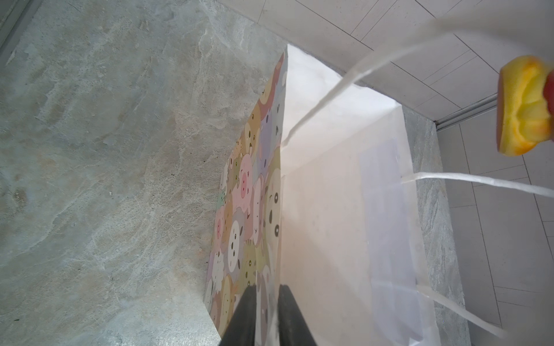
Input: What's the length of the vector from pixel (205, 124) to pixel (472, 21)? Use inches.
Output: ~27.4 inches
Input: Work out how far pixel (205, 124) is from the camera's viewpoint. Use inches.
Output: ~14.7 inches
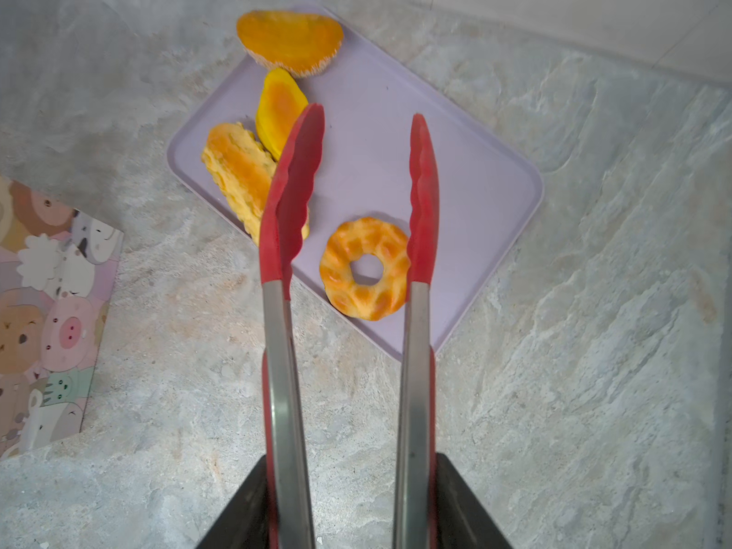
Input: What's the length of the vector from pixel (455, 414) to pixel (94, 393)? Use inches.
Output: ~15.2 inches
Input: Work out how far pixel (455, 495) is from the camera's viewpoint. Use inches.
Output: ~2.7 inches
